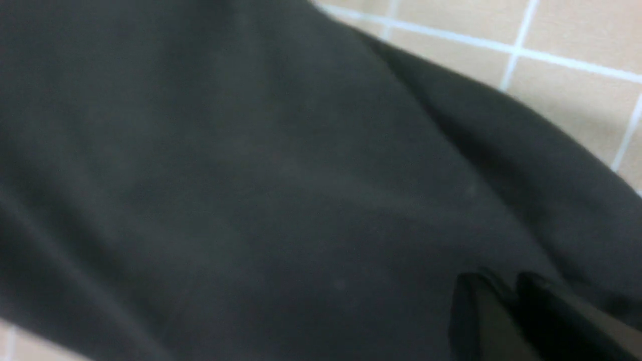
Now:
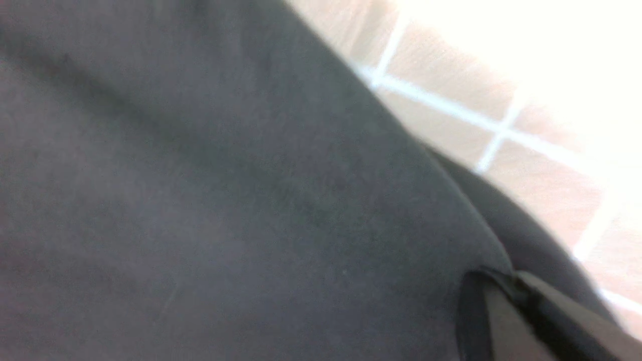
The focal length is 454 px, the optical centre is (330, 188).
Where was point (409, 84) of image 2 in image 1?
[419, 24]
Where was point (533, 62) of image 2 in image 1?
out of view
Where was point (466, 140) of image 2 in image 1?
[482, 66]
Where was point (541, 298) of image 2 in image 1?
on the gripper
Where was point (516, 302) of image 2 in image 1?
on the gripper
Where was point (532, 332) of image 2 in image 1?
on the gripper
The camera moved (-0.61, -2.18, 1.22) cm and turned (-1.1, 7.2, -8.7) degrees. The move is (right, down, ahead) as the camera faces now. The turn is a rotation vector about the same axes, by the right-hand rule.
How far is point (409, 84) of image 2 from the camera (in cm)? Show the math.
Same point in image 1: (419, 24)
Lens distortion: small
Without the rotation = (419, 24) rotated by (1.1, -7.2, 8.7) degrees = (385, 28)
Disparity in y = 28 - 84 = -56 px
Pixels from centre = 28 - 188 = -160 px
Depth = (focal length * move down - pixels from centre * move ahead) / disparity = (454 * (-2.18) - (-160) * 1.22) / (-56) = (-989.72 - (-195.2)) / (-56) = -794.52 / (-56) = 14.2 cm
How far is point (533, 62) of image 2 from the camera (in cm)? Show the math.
Same point in image 1: out of view, so can't triangulate
Depth ~ 14.0 cm
